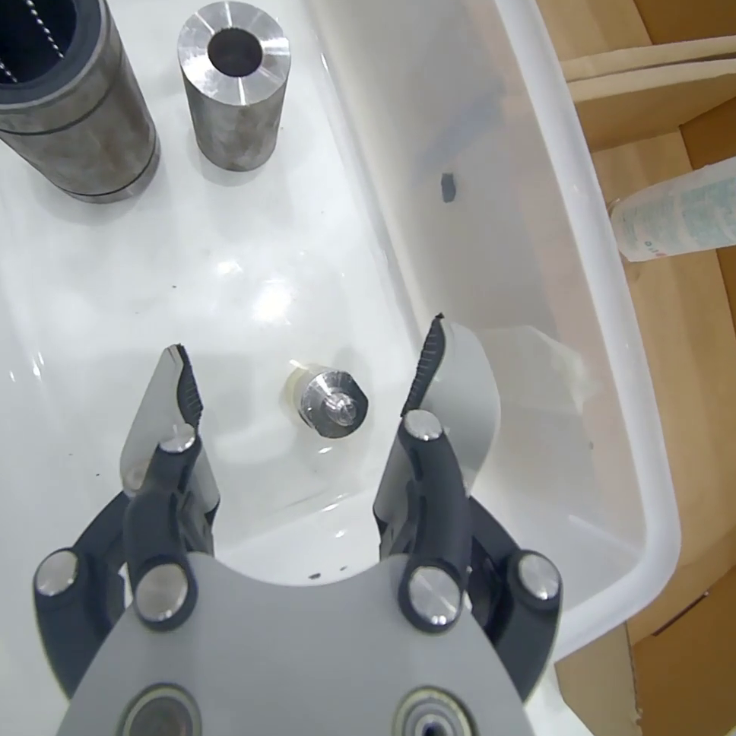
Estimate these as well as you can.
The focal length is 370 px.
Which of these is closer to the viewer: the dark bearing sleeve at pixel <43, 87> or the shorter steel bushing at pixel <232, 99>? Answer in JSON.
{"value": "dark bearing sleeve"}
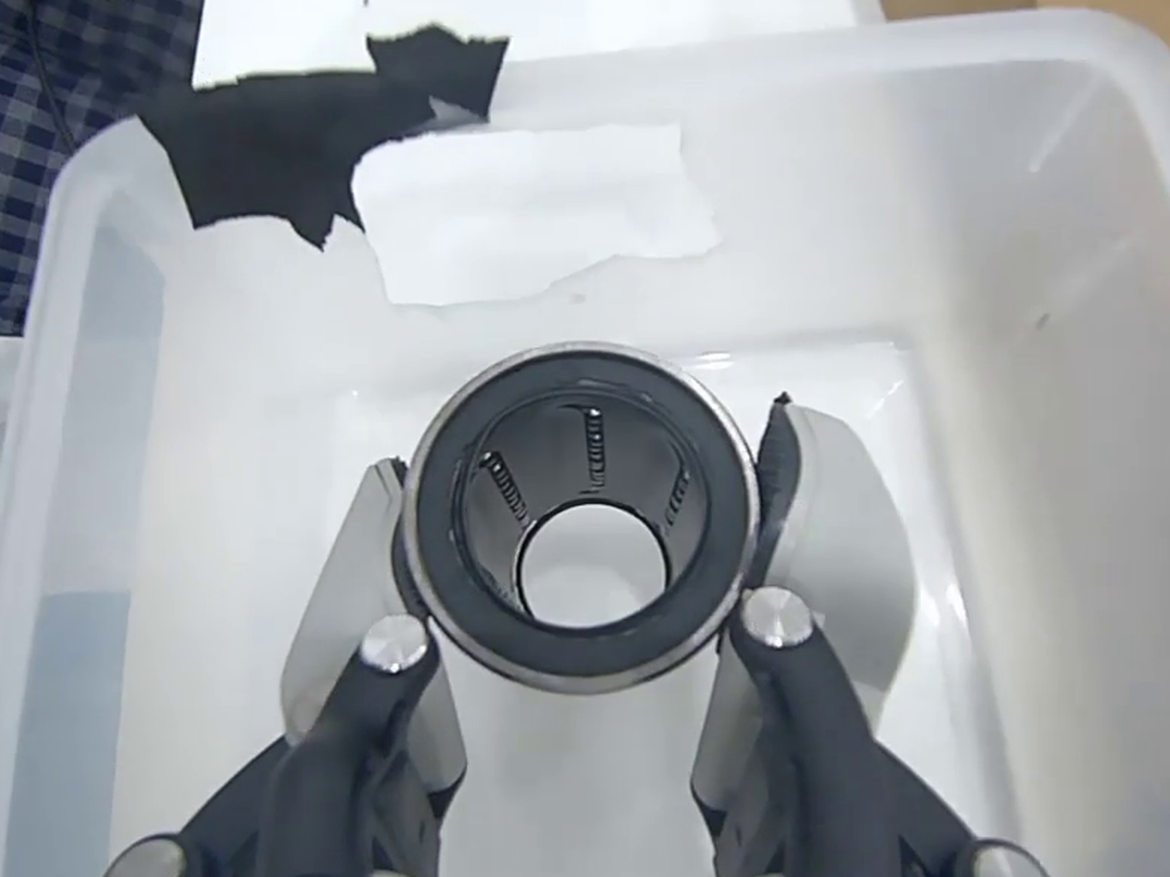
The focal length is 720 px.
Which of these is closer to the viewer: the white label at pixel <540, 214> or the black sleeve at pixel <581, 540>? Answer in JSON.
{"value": "white label"}
